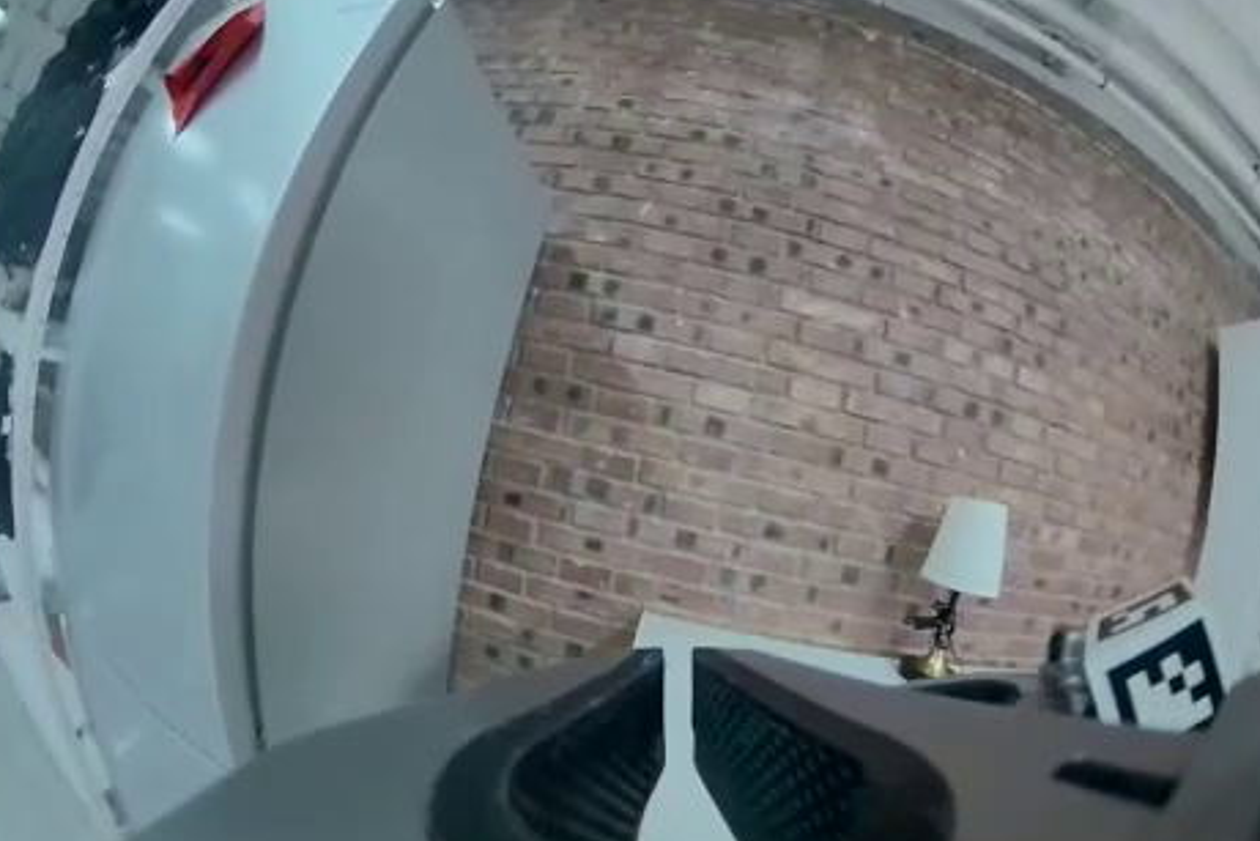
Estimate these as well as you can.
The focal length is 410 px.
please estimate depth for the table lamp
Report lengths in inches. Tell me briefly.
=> 25.8 inches.
